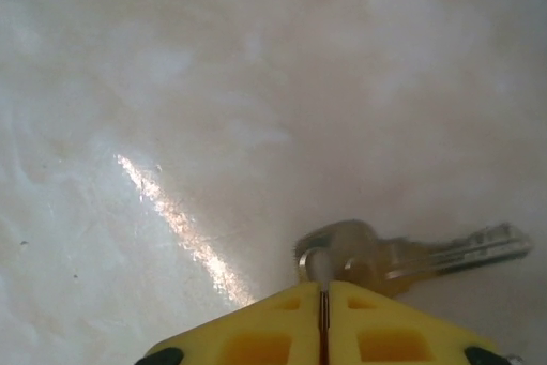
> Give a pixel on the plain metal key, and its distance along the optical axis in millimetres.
(441, 257), 96 millimeters
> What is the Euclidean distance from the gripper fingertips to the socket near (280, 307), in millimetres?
I can't find the socket in this picture.
